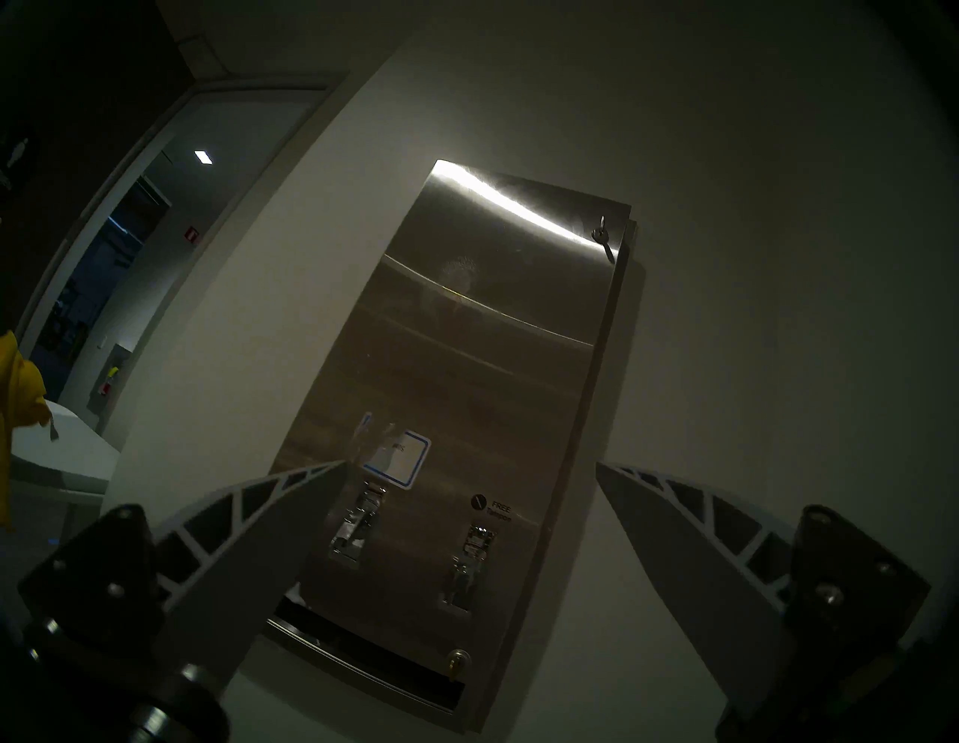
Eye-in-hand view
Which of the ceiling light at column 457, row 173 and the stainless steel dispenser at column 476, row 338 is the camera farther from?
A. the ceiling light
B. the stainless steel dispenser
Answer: A
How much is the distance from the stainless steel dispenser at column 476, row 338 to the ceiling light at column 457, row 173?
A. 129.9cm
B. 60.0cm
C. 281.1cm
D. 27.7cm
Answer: D
